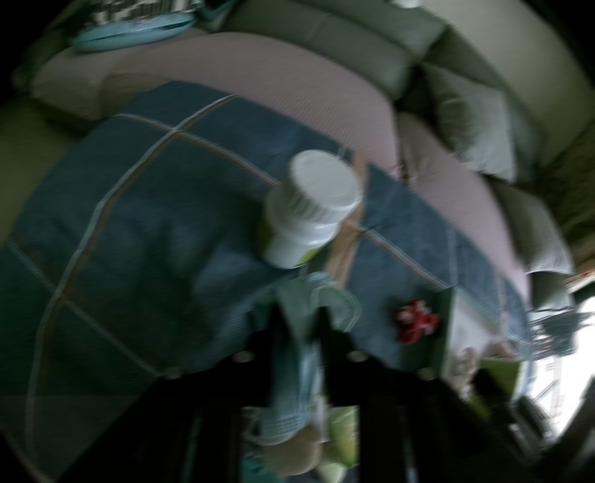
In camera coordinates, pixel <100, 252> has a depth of 5.5 inches.
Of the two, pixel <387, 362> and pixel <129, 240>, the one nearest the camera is pixel <129, 240>.
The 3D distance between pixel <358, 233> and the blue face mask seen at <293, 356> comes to 6.8 inches.
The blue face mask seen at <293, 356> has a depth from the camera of 4.2 inches.
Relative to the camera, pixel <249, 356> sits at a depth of 3.2 inches.
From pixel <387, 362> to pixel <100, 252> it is 11.2 inches.
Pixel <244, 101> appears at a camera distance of 11.4 inches.
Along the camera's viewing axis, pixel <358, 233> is 9.7 inches out.
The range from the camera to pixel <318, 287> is 4.8 inches.
